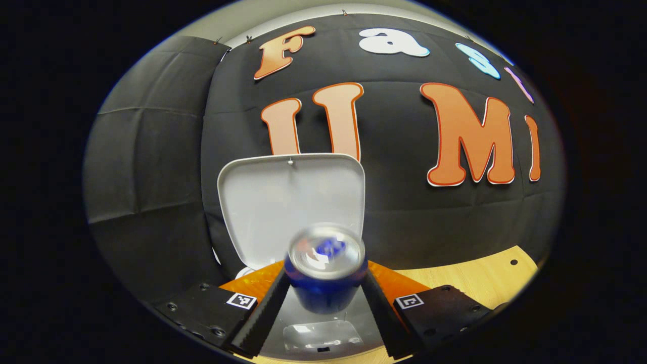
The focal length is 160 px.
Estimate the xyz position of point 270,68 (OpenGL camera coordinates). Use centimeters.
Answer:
(-20.1, 50.0, -44.1)

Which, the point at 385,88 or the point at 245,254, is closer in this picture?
the point at 245,254

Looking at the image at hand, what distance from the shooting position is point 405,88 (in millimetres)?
313

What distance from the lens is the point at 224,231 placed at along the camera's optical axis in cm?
56.7

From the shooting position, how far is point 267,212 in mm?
219

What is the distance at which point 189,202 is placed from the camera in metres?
0.48

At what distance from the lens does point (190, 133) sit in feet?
1.56

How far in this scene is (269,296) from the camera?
7.5cm

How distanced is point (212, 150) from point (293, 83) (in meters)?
0.43

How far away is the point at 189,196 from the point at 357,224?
0.63 meters

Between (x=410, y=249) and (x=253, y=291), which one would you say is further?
(x=410, y=249)

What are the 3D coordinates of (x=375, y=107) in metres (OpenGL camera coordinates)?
(0.134, 0.220, -0.356)

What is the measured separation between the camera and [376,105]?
35.4cm

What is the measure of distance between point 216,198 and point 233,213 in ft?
1.49

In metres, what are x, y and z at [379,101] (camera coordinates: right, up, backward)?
(0.147, 0.241, -0.347)

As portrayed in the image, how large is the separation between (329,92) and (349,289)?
1.508ft

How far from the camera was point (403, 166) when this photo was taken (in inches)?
14.52

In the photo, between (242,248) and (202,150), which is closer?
(242,248)

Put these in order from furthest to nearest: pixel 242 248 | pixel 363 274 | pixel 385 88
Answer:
pixel 385 88 → pixel 242 248 → pixel 363 274

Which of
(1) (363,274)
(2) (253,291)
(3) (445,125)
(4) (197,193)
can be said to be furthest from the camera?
(4) (197,193)

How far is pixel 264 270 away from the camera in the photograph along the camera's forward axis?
110 millimetres

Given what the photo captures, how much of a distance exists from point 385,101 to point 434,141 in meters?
0.17

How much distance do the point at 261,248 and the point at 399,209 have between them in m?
0.36
